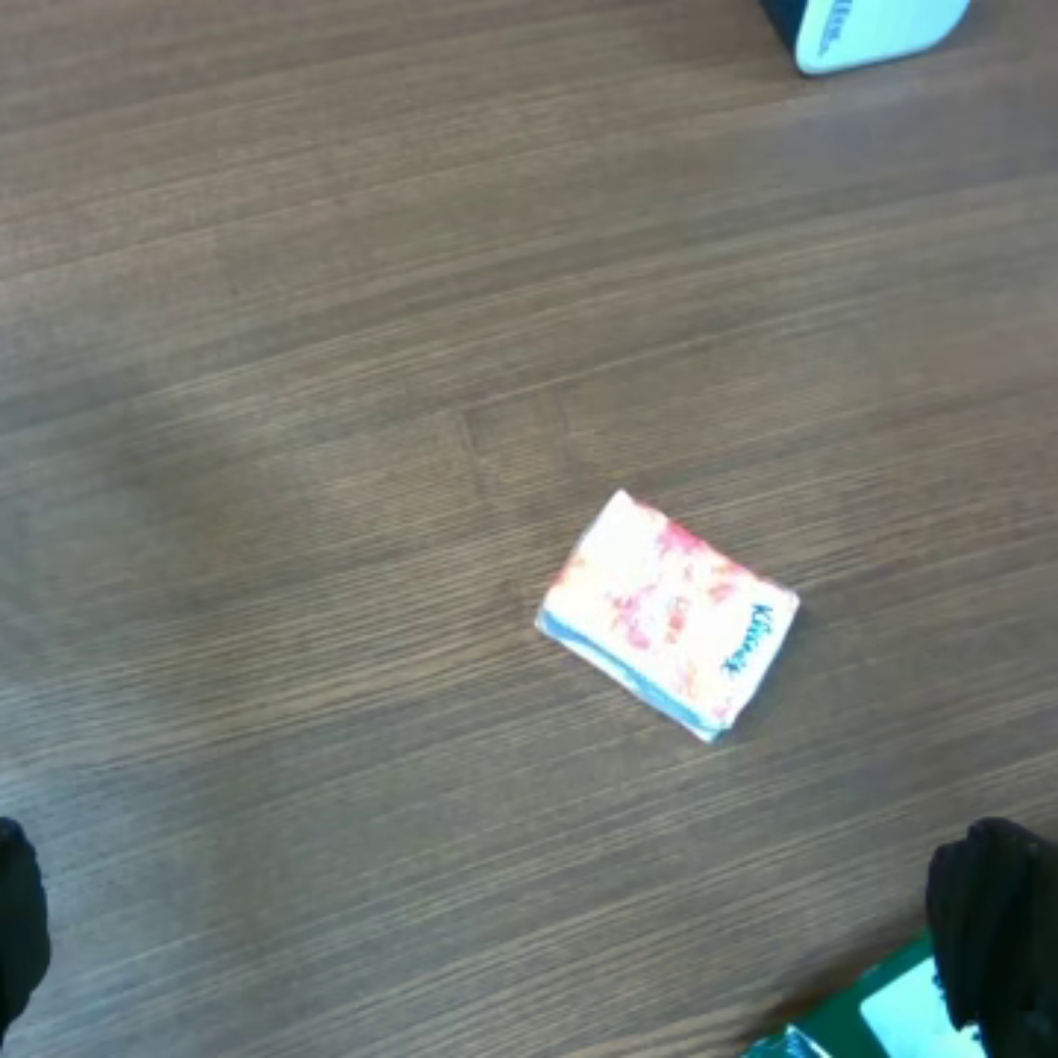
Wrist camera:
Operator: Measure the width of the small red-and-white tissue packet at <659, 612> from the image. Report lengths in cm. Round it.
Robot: ~7 cm.
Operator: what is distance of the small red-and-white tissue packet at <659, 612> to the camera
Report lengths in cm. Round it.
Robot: ~32 cm.
